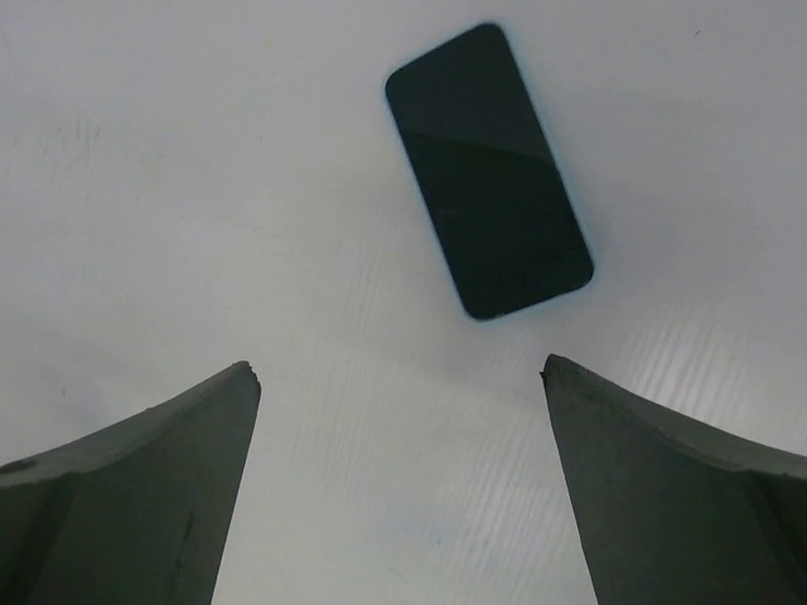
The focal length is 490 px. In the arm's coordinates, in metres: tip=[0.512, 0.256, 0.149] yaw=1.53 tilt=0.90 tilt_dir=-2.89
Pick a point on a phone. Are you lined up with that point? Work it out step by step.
Phone: pixel (508, 232)
Spot straight below the gripper: (484, 334)
Offset right in the image ≈ 0.015 m
Offset up in the image ≈ 0.054 m
Image right, in the arm's axes = (cos(yaw), sin(yaw)) = (cos(1.53), sin(1.53)) = (0.041, 0.999)
Image up, in the arm's axes = (-sin(yaw), cos(yaw)) = (-0.999, 0.041)
Move = offset right × image right + offset up × image up = 0.015 × (0.041, 0.999) + 0.054 × (-0.999, 0.041) = (-0.053, 0.017) m
New position = tip + move = (0.512, 0.256) + (-0.053, 0.017) = (0.459, 0.273) m
Length of the move = √((-0.053)² + 0.017²) = 0.056 m
Lined up (within 0.02 m)? 0.056 ≥ 0.02, so no
